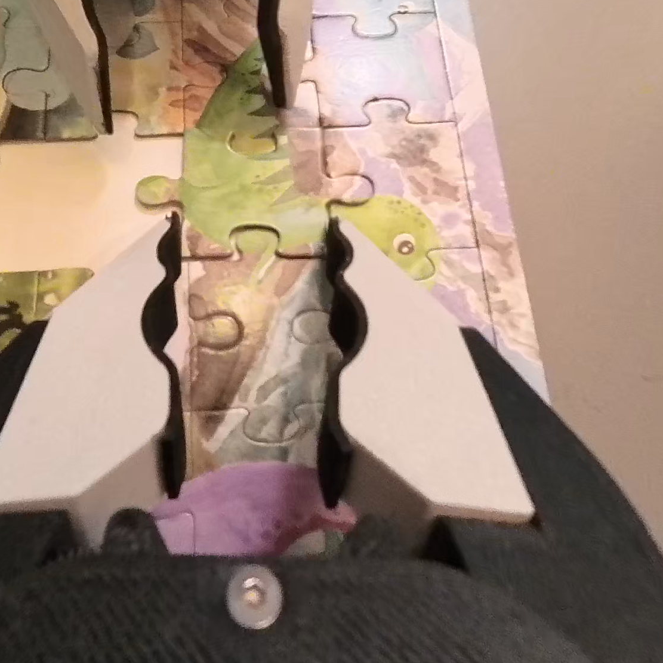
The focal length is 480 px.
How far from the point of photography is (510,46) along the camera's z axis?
176 millimetres

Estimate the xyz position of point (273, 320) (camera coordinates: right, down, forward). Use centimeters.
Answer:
(-2.0, -0.4, 15.0)

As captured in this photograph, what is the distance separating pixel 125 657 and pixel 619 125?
0.677 ft

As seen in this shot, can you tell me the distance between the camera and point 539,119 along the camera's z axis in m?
0.17

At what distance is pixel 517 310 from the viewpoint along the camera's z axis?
6.47 inches

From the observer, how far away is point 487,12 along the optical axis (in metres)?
0.18

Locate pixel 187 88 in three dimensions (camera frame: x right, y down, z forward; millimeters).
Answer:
(-51, -86, 153)

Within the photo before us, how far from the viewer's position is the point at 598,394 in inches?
6.51

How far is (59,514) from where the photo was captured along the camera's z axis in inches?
2.39

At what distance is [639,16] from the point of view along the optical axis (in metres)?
0.19

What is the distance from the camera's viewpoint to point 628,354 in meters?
0.17

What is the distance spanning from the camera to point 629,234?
0.571 ft

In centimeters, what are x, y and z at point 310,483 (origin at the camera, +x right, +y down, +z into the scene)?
(-0.8, 4.2, 14.6)
